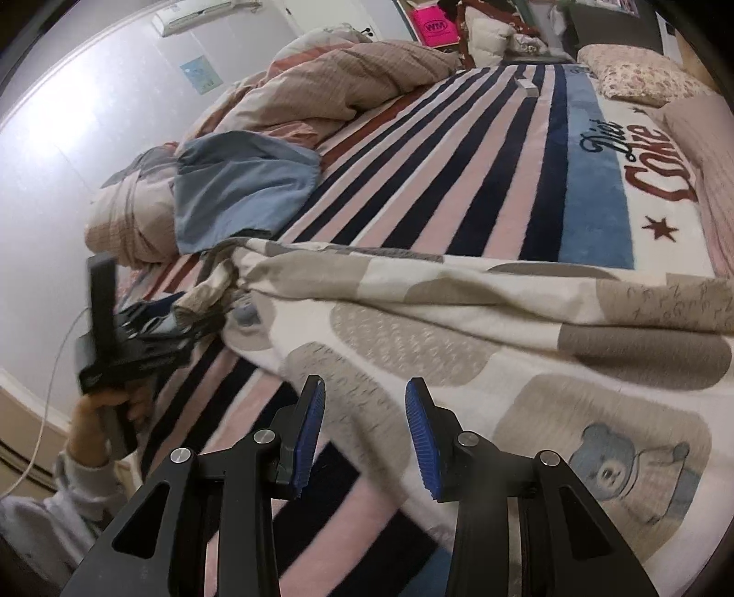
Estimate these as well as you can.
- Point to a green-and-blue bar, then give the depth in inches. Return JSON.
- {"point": null, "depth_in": null}
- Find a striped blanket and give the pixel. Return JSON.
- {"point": [459, 161]}
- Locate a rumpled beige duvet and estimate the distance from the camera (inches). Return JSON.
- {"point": [349, 78], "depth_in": 21.5}
